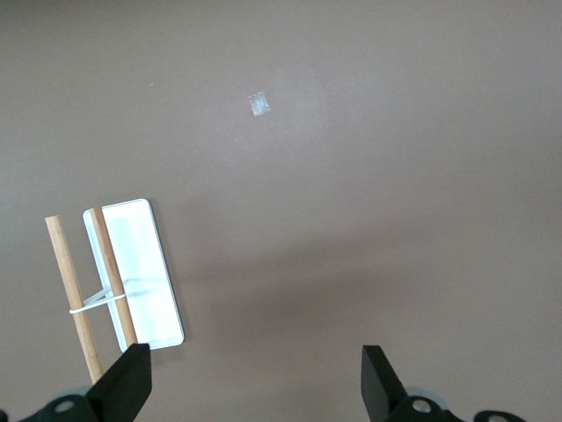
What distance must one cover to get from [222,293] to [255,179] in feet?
0.60

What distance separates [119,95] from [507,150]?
0.57 meters

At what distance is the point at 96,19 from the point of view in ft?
1.71

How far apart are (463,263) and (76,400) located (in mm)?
549

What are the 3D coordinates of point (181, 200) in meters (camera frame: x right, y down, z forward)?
(-0.151, -0.016, 0.543)

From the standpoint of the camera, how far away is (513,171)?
522mm

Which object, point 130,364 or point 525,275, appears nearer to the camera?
point 130,364

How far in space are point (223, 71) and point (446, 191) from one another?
14.62 inches

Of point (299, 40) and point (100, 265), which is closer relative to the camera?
point (299, 40)

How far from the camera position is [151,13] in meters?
0.52

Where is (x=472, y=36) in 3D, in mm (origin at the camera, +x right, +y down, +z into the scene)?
(270, -245, 504)

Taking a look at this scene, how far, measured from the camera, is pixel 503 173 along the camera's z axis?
20.56 inches

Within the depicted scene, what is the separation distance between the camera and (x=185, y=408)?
58.1 centimetres

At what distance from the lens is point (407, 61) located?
0.51 m

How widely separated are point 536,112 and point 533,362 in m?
0.38

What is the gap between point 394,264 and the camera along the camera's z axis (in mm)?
543

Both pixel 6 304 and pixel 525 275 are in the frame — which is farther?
pixel 6 304

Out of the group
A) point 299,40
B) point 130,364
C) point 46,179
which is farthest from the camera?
point 46,179

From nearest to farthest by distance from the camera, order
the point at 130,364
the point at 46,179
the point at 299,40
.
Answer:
1. the point at 130,364
2. the point at 299,40
3. the point at 46,179

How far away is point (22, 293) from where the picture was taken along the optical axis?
569 mm

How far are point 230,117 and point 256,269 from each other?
0.762ft

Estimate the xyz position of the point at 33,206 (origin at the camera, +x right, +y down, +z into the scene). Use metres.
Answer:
(-0.386, -0.006, 0.553)

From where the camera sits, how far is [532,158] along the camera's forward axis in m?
0.52
